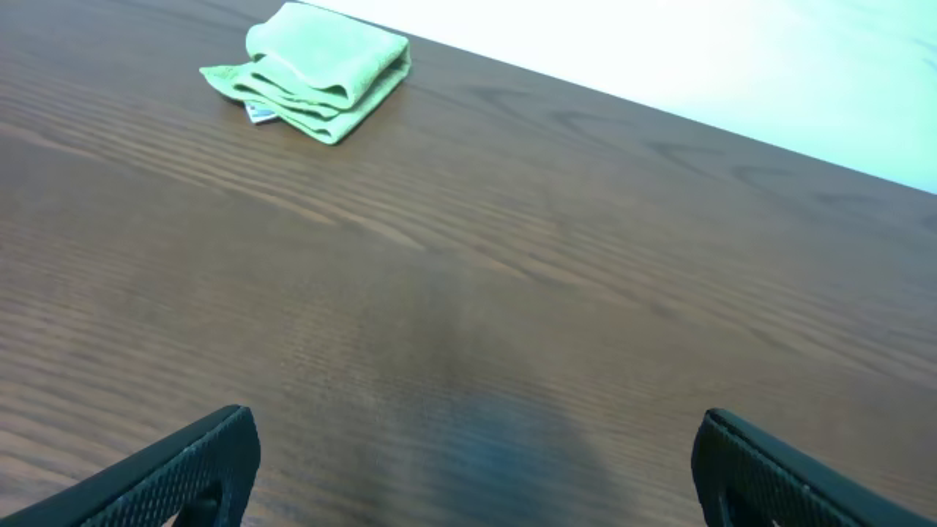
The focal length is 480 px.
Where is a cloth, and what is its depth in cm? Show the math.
Pixel: (327, 66)
Edge pixels: (248, 35), (383, 98)
Apparent size = √((383 - 248)² + (98 - 35)²) = 149 px
Real size ≈ 12.3 cm
Distance from the camera = focal length · real size / apparent size = 480 · 12.3 / 149 = 39.6 cm
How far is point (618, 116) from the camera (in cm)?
53.9
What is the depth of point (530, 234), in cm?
35.7
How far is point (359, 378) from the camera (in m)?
0.24
